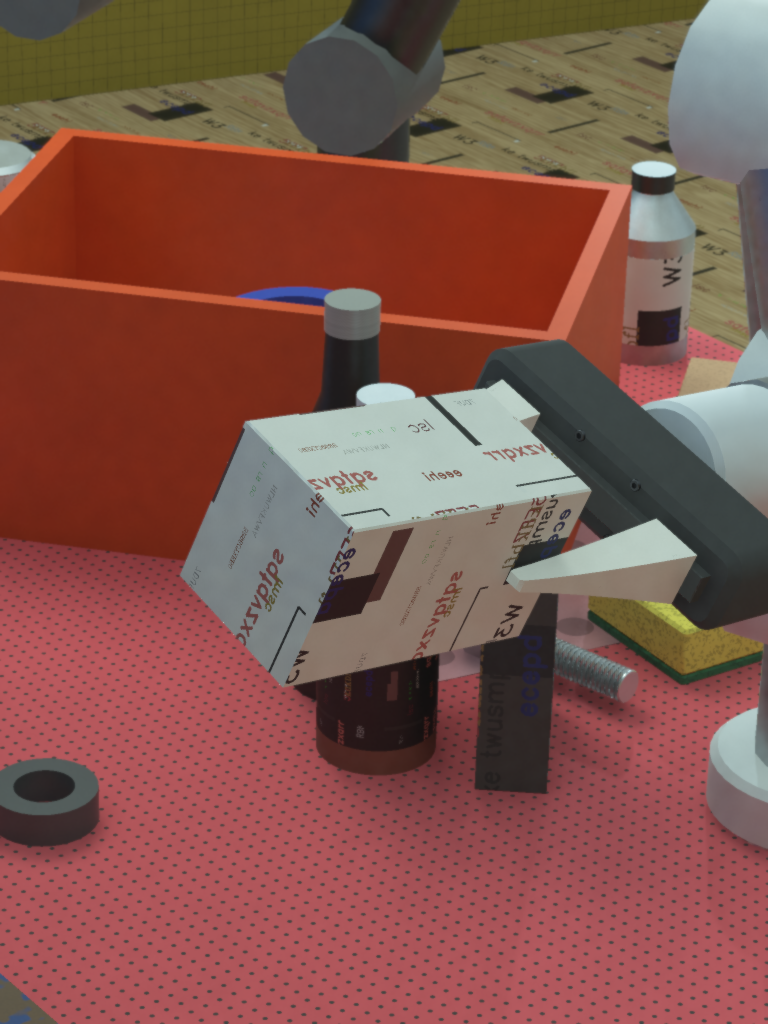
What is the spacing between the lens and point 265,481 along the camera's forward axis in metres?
1.162

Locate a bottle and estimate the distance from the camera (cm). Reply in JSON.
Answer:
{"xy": [657, 269], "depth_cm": 215.3}

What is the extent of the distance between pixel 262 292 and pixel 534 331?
0.255 m

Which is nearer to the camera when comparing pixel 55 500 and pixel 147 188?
pixel 55 500

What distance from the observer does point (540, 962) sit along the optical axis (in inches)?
60.58

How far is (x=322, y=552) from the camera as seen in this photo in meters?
1.145

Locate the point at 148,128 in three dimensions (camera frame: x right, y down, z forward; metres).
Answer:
(-0.351, -0.571, 4.713)

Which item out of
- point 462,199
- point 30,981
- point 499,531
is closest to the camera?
point 499,531

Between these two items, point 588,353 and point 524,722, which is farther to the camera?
point 588,353

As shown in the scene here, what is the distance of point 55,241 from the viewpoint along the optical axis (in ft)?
6.766

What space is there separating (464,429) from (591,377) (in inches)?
5.13

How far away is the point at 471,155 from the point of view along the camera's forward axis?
182.86 inches

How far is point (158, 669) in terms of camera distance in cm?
178.8

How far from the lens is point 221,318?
6.005 feet

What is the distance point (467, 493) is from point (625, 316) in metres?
1.008

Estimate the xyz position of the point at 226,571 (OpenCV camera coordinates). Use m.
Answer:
(-0.059, 0.022, 1.184)

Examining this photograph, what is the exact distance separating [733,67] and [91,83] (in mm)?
3525

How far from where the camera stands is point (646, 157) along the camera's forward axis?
15.277 ft
